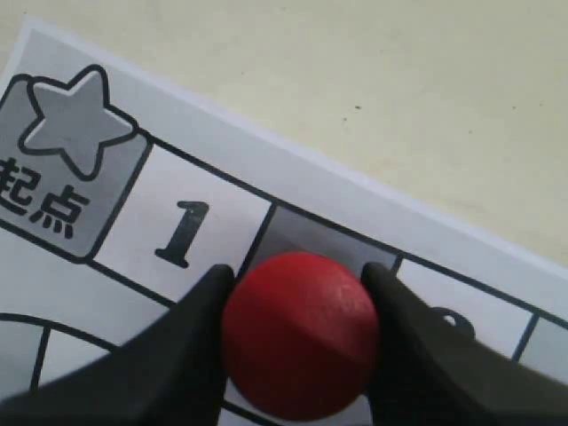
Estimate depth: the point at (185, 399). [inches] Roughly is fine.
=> Its depth is about 3 inches.
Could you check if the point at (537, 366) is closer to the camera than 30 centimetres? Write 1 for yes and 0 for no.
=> 1
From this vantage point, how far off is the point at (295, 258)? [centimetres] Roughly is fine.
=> About 10 centimetres from the camera.
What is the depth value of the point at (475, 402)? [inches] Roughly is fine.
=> I'd estimate 2 inches.
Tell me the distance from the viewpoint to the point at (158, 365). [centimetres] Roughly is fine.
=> Roughly 7 centimetres.
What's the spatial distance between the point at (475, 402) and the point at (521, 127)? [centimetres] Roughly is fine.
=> ~12 centimetres
